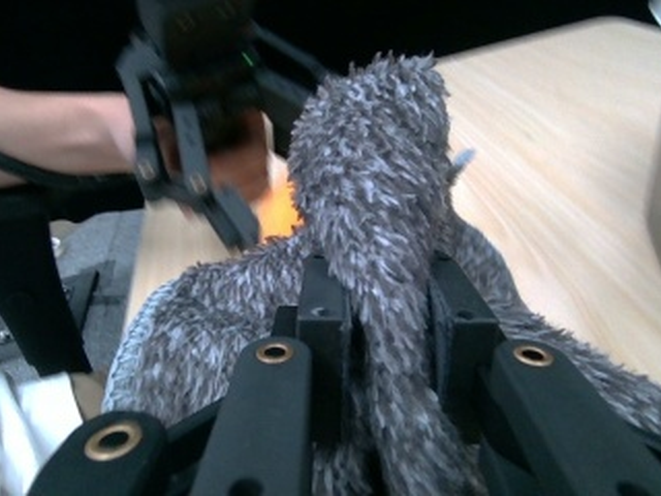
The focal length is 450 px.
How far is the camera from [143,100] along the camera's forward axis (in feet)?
0.660

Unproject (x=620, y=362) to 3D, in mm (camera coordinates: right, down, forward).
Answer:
(140, 55, 215)

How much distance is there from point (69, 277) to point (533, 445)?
5.546 feet

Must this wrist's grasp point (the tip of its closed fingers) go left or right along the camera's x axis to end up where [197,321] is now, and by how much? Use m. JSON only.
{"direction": "left", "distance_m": 0.035}

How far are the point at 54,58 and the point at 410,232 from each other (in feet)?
3.566

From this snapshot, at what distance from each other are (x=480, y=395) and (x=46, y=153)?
0.347m

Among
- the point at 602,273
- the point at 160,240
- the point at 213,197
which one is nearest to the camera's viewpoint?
the point at 213,197

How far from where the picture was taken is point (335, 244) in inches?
3.39

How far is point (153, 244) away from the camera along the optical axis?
365mm

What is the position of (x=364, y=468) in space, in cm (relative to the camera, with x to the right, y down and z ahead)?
(0.6, 3.9, 7.9)

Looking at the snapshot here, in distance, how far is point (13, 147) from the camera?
0.318 metres

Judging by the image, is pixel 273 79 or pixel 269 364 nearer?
pixel 269 364

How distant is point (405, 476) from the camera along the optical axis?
0.072 metres

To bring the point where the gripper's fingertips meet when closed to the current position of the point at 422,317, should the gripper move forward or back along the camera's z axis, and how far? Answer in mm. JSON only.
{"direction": "back", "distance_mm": 31}

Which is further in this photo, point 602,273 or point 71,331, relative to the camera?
point 71,331

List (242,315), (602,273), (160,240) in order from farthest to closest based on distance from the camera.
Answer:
(160,240) > (602,273) > (242,315)

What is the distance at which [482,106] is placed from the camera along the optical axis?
45.4 centimetres

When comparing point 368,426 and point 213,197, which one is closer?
point 368,426

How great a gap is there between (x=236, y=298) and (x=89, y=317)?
1.467 m

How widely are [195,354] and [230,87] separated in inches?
6.55

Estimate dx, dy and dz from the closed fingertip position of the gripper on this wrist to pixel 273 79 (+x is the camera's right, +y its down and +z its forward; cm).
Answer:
(-3.7, -8.9, 10.8)

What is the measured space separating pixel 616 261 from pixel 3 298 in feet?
1.745

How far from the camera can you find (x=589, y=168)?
34.0cm

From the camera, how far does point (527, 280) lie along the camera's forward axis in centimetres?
26.6

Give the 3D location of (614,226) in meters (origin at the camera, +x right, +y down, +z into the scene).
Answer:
(0.183, -0.014, 0.287)

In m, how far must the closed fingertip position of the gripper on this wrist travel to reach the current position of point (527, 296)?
0.179

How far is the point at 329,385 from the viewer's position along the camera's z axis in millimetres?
75
